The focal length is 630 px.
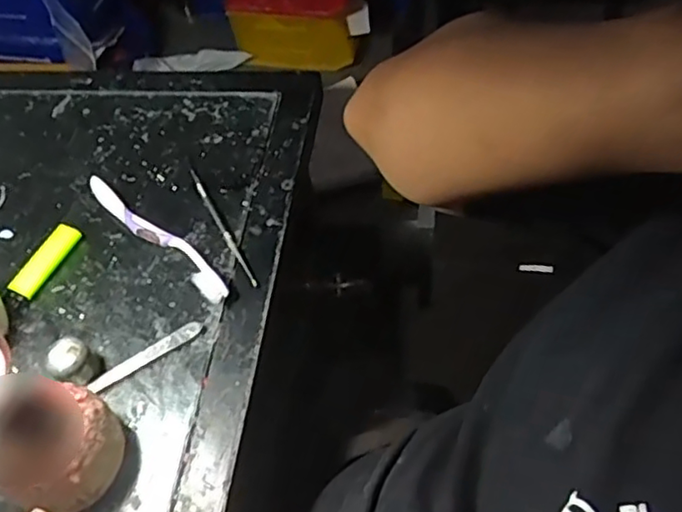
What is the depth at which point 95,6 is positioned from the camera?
2.537 feet

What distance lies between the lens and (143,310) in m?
0.48

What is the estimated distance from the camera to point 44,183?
567mm

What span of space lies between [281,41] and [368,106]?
1.711ft

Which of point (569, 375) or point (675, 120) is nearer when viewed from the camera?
point (675, 120)

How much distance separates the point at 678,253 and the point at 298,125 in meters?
0.37

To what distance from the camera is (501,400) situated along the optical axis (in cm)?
35.0

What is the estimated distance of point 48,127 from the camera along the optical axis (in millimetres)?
610

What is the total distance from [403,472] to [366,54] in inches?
24.87

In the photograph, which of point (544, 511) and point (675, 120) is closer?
point (675, 120)

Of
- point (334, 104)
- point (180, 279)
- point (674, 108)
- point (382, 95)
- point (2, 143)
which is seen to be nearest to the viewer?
point (674, 108)

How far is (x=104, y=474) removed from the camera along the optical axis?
1.285ft

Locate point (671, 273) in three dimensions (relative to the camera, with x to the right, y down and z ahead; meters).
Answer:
(0.148, 0.008, 0.282)

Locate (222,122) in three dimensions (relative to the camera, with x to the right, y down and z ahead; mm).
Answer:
(-111, -125, 589)

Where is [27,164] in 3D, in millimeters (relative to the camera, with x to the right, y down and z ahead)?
(-289, -84, 581)

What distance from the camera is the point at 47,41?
762 millimetres

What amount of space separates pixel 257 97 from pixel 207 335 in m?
0.25

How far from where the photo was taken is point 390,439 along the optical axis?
493mm

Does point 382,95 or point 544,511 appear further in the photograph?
point 382,95

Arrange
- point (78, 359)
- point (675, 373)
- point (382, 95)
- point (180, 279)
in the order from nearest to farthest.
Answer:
1. point (675, 373)
2. point (382, 95)
3. point (78, 359)
4. point (180, 279)

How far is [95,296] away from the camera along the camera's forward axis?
49.3cm

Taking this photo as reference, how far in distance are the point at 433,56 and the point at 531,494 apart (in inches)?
8.79

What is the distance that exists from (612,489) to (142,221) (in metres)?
0.40
